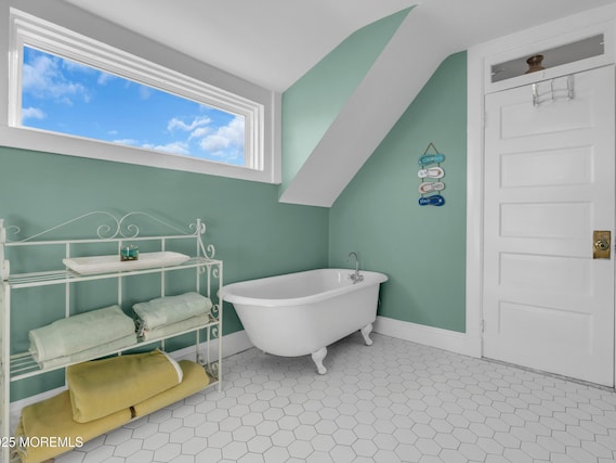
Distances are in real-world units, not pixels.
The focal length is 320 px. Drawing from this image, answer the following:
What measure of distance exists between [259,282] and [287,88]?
5.39 feet

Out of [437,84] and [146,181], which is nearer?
[146,181]

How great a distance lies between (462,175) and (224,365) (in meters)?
2.29

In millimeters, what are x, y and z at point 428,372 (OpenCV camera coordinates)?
(833, 972, 2195)

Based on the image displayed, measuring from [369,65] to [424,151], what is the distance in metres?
0.88

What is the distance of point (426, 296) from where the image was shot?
8.84 feet

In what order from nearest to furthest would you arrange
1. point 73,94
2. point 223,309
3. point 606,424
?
point 606,424
point 73,94
point 223,309

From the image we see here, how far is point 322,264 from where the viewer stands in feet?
10.9

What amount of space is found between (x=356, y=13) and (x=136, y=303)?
230 cm

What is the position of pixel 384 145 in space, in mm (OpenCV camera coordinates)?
(707, -780, 2921)

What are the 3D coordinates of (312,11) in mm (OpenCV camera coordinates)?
(31, -1369, 2017)

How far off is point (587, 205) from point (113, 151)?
9.62ft

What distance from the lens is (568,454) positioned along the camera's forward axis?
1.39 meters

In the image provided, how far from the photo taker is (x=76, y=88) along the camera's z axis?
1914 millimetres

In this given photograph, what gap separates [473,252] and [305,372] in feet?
5.03

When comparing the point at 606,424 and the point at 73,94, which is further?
the point at 73,94

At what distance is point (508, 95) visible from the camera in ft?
7.52

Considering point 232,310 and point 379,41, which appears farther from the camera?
point 232,310

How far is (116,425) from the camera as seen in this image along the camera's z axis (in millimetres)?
1535

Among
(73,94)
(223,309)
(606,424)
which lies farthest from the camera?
(223,309)

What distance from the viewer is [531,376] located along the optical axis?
211 centimetres

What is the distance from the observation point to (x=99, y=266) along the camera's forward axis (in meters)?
1.56

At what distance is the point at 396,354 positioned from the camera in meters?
2.51
